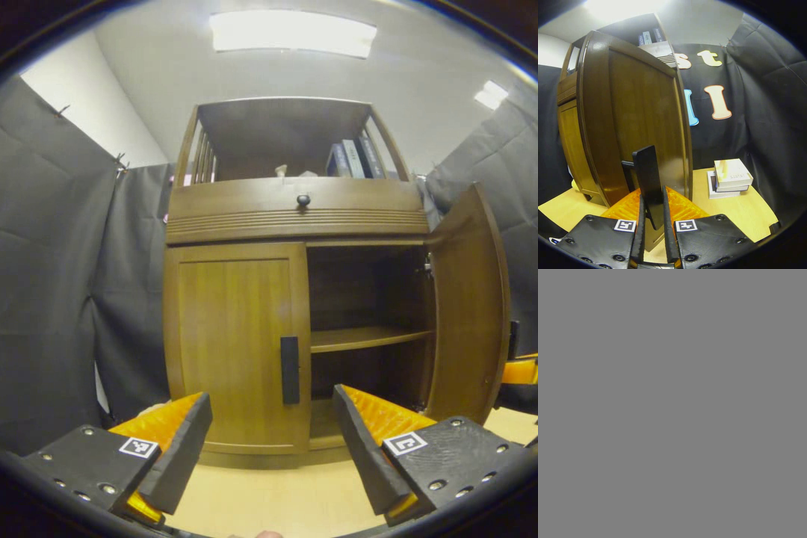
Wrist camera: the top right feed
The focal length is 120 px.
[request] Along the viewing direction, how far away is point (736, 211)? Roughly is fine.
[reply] 121 millimetres.
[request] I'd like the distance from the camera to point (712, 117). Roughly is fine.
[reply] 327 millimetres.
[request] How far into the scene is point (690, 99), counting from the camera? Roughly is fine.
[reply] 322 millimetres.
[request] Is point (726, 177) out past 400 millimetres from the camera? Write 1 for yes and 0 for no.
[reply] 0
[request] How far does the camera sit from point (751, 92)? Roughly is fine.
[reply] 264 millimetres.
